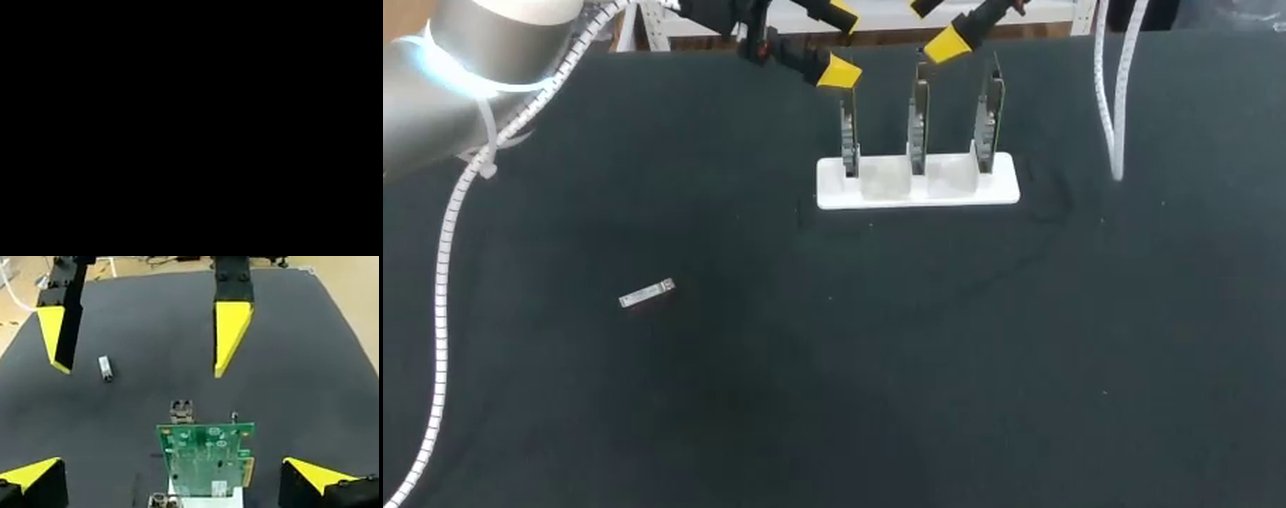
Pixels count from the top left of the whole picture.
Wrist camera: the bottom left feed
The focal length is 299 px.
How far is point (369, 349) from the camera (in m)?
1.524
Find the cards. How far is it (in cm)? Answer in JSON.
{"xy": [206, 455], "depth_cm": 21.4}
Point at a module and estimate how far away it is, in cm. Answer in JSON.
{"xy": [106, 368], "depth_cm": 46.2}
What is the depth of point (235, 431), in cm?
19.5
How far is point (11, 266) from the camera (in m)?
3.338
